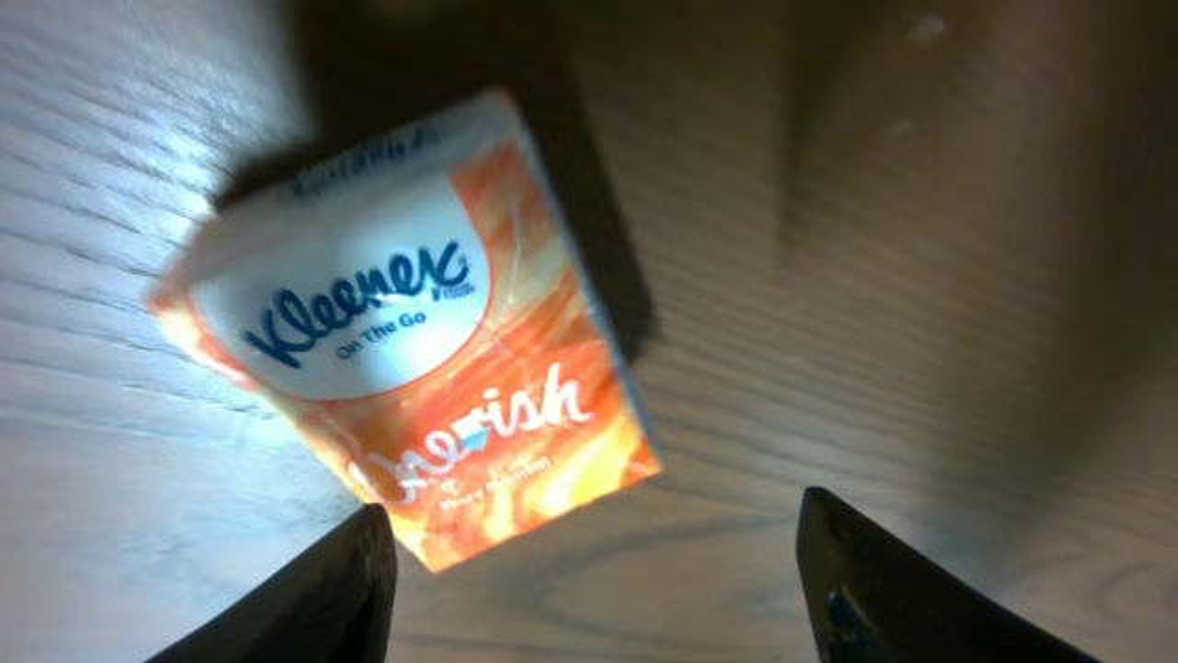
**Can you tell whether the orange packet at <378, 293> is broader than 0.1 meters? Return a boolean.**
false

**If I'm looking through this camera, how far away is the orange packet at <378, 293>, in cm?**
8 centimeters

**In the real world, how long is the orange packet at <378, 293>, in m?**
0.07 meters

